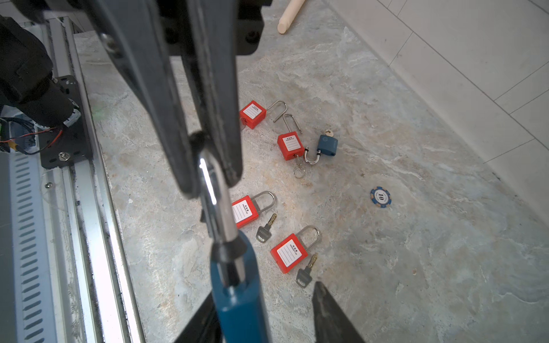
> Which edge of the image, left or right, should be trimmed inward to remove the loose key @ (265, 230) while keeping the blue chip @ (380, 196)?
left
> Is it wrong to say the loose key @ (265, 230) isn't to the right of the blue chip @ (380, 196)?
no
